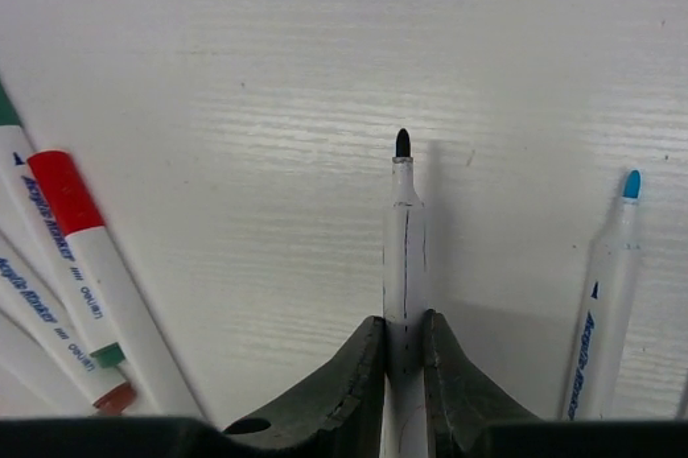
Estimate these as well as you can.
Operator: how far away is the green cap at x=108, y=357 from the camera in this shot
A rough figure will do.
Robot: 0.19 m
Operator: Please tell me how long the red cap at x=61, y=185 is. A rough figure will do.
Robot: 0.03 m
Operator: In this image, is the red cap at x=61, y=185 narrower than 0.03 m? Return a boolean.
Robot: True
